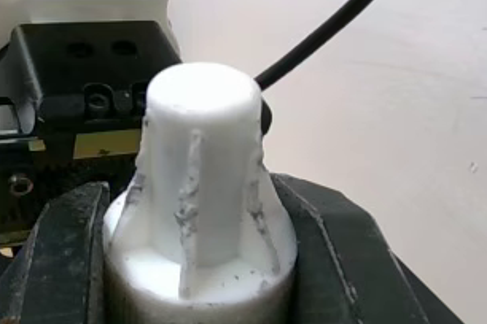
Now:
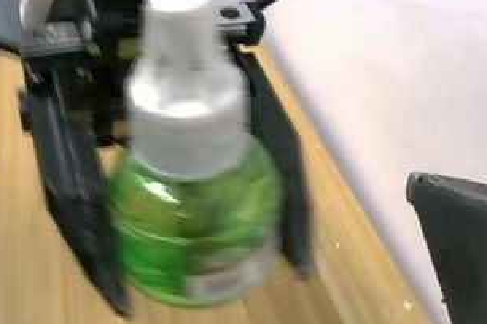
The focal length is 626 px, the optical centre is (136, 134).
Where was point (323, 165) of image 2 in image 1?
hidden
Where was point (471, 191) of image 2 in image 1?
on the gripper
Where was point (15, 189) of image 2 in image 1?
out of view
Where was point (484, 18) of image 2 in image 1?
[446, 84]
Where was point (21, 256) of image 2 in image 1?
out of view
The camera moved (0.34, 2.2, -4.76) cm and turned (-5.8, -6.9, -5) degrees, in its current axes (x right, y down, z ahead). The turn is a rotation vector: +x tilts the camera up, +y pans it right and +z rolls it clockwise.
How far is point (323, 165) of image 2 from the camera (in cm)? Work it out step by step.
Same point in image 1: hidden, so can't triangulate
Depth ≈ 49.4 cm
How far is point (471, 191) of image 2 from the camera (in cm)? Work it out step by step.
Same point in image 1: it moves with the camera, so can't triangulate
Depth ≈ 8.9 cm
